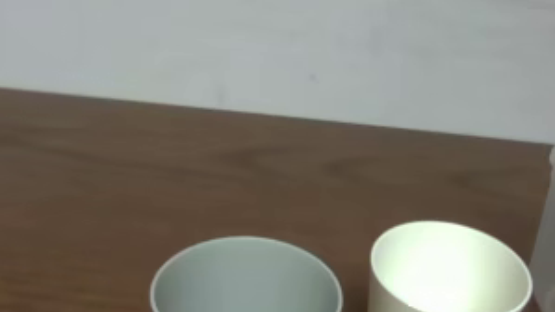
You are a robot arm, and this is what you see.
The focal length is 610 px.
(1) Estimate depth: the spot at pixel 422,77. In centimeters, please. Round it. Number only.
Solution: 58
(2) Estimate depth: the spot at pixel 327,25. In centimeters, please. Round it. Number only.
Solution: 57
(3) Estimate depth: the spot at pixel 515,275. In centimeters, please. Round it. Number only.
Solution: 27
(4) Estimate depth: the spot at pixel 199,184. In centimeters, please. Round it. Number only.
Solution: 49
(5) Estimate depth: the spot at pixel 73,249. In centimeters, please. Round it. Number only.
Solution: 40
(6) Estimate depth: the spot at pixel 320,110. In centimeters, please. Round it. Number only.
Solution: 61
